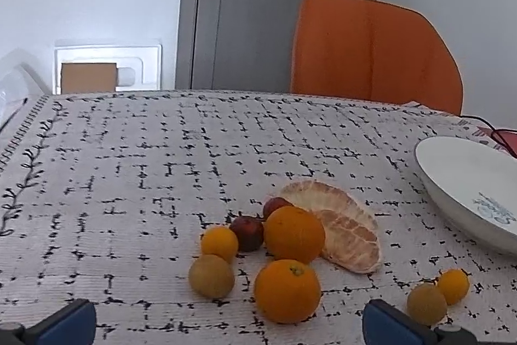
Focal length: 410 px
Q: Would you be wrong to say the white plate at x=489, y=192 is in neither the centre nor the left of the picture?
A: no
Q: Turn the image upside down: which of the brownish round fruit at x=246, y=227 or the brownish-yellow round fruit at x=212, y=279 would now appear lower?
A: the brownish round fruit
